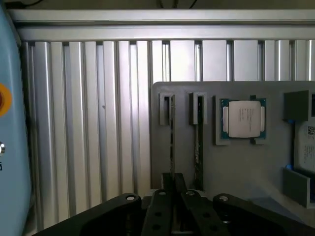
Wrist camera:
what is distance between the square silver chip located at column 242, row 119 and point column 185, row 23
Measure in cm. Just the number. 13.5
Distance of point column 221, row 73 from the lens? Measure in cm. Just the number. 23.8
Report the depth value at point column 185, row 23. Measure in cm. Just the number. 23.8
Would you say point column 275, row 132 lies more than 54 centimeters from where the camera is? Nope.
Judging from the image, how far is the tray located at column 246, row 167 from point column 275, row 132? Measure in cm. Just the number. 5.6
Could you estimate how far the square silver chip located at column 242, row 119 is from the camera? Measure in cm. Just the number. 22.0
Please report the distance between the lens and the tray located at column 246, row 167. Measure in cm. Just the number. 23.6
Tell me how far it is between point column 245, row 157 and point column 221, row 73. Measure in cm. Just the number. 10.7
